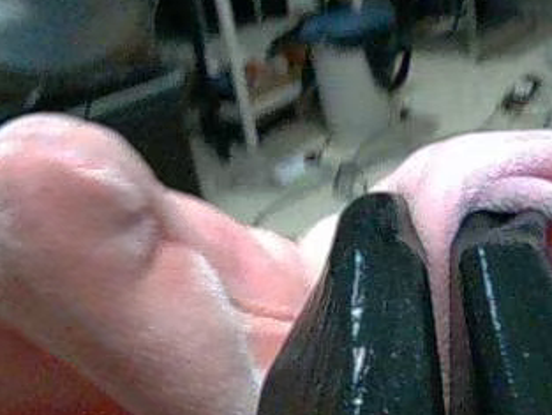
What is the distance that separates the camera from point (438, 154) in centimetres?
10.4

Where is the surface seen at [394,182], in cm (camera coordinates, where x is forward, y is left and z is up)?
(10.3, -1.7, 0.4)

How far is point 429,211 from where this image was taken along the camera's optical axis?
0.087 meters

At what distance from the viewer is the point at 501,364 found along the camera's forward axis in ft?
0.207

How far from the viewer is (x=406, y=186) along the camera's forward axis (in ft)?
0.316

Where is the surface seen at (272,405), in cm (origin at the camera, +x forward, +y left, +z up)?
(7.1, 0.0, -1.9)

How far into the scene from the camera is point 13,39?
1.249 meters

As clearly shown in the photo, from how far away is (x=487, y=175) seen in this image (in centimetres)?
9.3

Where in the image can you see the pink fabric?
(76, 316)

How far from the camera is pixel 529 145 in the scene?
10.1 centimetres

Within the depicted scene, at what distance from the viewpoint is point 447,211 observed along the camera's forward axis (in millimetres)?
87
